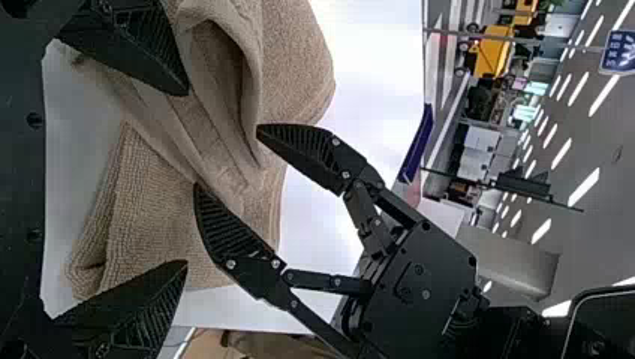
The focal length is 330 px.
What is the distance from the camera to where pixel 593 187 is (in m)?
4.949

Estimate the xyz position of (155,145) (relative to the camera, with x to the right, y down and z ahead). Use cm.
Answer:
(-9.9, -2.0, 19.7)

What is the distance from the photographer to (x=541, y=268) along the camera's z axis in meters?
5.689

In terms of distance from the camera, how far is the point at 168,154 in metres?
0.205

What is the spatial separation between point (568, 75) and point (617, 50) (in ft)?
17.620

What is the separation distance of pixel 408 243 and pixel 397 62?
0.433 m

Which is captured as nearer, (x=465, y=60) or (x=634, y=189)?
(x=634, y=189)

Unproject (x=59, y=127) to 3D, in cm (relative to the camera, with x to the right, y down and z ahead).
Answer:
(-12.8, -2.5, 15.9)

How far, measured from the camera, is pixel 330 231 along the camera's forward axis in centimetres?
52.0

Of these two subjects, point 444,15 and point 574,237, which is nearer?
point 444,15

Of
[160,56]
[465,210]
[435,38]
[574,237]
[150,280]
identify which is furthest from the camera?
[465,210]

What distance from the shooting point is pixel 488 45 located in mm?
4884

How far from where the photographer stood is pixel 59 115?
15.8 centimetres

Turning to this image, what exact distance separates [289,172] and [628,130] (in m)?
6.059

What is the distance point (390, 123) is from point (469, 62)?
5403 mm

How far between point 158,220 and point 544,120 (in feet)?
29.039

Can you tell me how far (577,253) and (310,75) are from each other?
615.6 cm

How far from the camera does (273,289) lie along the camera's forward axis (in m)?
0.189

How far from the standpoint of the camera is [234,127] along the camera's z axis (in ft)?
0.764

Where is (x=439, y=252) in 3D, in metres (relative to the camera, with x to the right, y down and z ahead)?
(0.079, 0.048, 0.210)

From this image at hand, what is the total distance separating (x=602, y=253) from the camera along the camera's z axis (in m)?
4.208

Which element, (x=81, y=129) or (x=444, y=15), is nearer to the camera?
(x=81, y=129)

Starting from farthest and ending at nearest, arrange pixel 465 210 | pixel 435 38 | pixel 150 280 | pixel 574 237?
pixel 465 210 > pixel 574 237 > pixel 435 38 > pixel 150 280
